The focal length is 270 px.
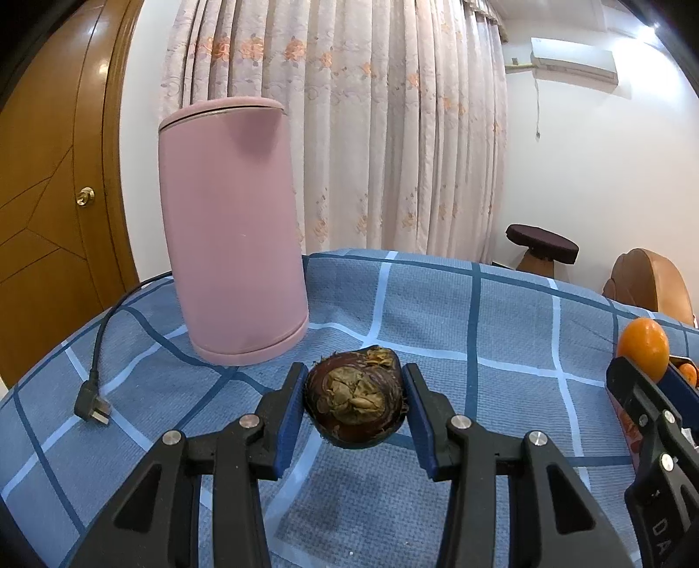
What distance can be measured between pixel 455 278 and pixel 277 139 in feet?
0.748

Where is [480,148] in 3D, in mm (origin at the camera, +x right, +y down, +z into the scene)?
(968, -1153, 1621)

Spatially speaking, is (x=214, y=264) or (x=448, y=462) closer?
(x=448, y=462)

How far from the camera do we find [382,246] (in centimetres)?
137.8

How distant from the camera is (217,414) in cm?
17.8

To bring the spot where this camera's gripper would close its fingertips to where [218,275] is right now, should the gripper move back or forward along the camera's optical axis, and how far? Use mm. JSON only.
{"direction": "forward", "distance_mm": 66}

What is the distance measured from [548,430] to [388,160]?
49.68 inches

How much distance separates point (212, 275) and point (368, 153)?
1037 millimetres

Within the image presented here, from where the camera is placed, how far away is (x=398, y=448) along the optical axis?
0.164m

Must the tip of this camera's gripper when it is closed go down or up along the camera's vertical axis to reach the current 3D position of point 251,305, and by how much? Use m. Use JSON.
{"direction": "up", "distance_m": 0.031}

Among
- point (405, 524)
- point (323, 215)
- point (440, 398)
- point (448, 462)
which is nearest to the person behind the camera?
point (448, 462)

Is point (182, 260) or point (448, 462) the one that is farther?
point (182, 260)

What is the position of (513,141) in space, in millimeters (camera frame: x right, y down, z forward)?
(1477, -1457, 1807)

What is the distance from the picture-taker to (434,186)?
1.367 meters

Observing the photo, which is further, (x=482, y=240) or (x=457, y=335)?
(x=482, y=240)

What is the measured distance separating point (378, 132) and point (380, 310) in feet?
3.473

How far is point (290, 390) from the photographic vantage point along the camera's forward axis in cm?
9.6

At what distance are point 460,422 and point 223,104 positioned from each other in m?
0.228

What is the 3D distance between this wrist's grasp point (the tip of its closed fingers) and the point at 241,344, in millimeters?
138

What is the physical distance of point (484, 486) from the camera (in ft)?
0.161

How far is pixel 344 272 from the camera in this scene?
1.039 ft

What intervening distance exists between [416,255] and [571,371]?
0.776ft

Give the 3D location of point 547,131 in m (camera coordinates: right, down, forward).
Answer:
(1.720, -1.497, 1.531)

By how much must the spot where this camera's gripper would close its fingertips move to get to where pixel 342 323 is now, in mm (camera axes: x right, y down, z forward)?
(-10, -11, 164)

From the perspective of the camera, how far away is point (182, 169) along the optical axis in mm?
153

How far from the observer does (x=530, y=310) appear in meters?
0.253

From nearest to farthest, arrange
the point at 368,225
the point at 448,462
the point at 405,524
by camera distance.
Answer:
the point at 448,462, the point at 405,524, the point at 368,225
